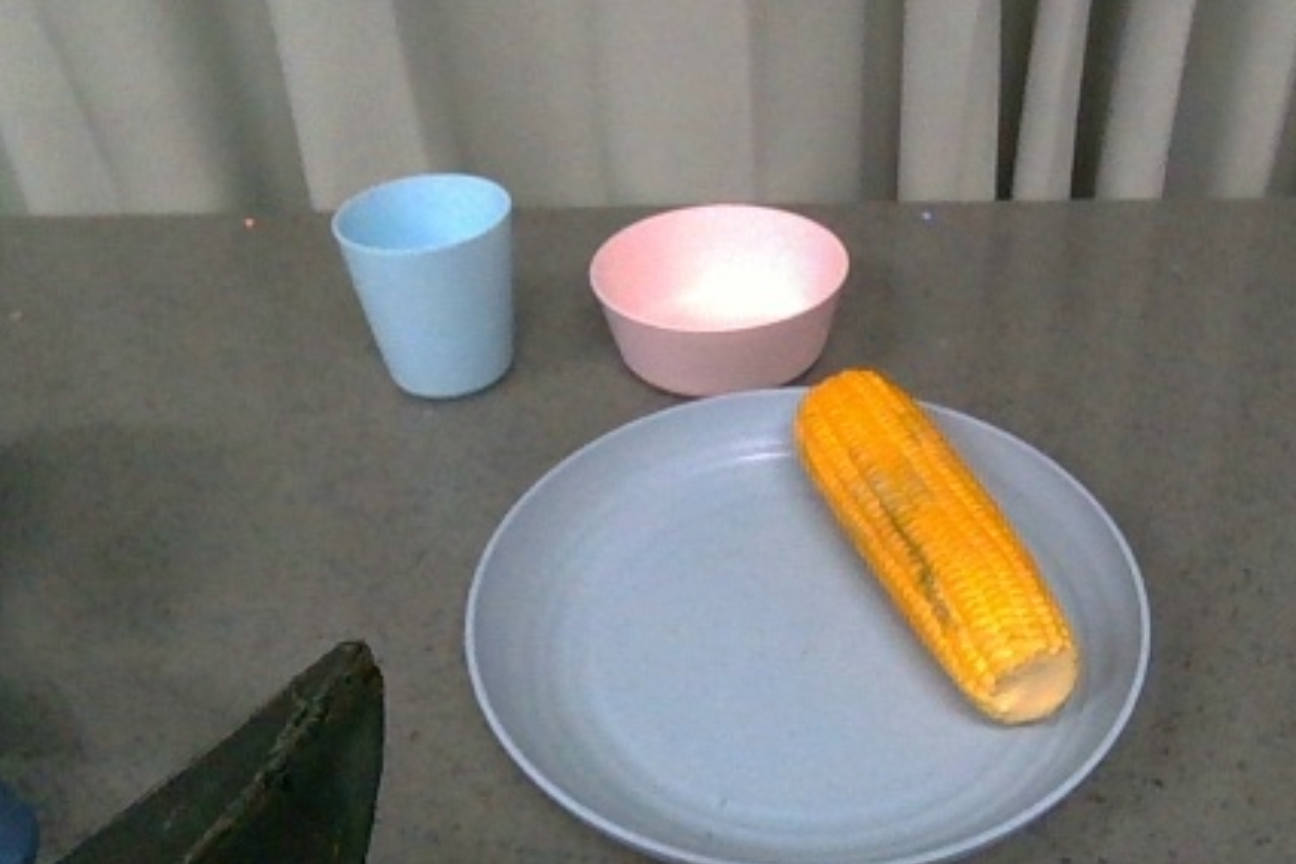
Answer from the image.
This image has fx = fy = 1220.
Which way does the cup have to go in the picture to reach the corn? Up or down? down
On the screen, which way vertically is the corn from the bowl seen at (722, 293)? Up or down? down
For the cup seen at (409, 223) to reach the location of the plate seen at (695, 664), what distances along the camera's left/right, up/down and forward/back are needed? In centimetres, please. 14.1 right / 17.0 down / 14.5 back
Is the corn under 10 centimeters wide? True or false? true
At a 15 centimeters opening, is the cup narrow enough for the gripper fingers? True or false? true
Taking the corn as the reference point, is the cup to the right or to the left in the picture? left
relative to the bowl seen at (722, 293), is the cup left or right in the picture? left
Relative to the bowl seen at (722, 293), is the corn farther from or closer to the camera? closer
